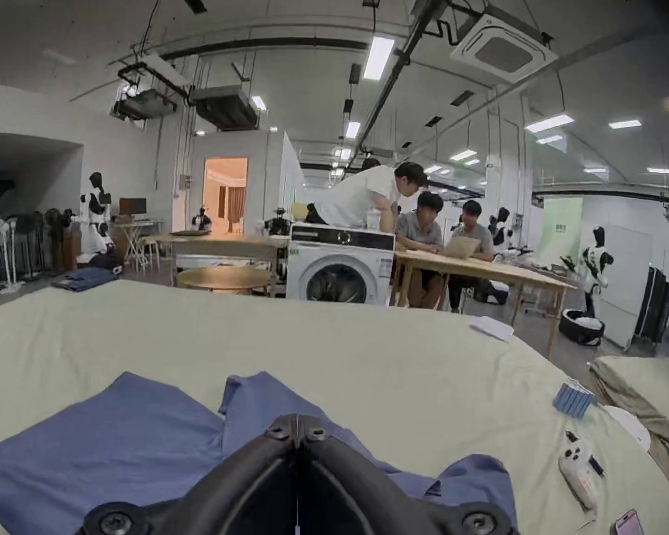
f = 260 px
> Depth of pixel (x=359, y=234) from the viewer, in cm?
approx. 141.2 cm
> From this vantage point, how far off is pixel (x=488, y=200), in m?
approx. 5.939 m
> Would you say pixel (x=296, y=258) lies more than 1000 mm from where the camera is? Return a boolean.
true
